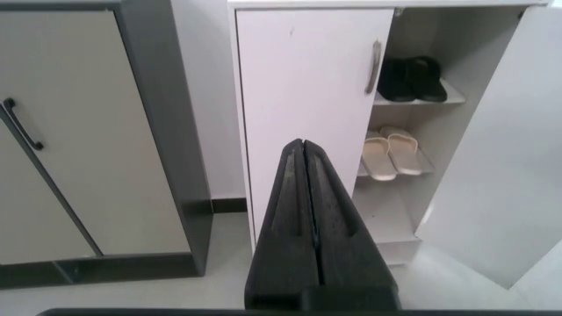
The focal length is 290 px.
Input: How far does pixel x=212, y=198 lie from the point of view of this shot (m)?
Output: 1.070 m
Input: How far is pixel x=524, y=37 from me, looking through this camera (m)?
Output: 0.488 m
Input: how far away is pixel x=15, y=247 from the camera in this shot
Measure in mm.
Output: 757 mm
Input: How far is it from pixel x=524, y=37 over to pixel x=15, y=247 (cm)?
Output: 121.7 cm
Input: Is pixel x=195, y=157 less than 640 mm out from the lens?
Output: no
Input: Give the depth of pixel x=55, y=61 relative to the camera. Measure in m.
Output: 0.468 m
